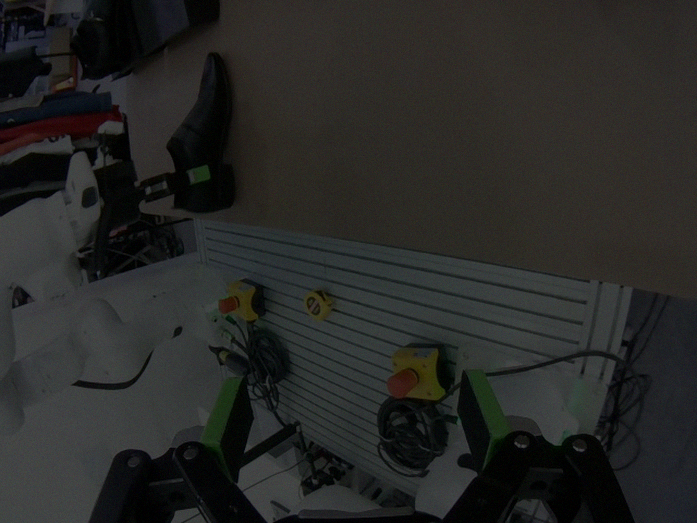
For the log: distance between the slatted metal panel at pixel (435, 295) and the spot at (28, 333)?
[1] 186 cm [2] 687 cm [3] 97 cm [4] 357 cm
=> 1
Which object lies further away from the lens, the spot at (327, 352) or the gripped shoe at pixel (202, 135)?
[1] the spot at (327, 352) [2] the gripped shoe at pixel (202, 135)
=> 1
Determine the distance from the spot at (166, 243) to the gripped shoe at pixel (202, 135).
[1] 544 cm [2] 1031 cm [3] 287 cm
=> 3
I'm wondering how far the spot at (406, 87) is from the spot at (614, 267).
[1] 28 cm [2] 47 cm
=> 1
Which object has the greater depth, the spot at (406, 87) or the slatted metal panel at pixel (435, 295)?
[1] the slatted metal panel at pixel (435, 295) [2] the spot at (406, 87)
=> 1
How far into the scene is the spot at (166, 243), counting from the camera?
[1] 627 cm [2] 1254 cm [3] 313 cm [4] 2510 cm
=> 3
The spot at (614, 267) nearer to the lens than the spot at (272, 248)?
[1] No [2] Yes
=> 2
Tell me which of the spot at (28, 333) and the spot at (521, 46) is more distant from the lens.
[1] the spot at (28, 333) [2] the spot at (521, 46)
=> 1
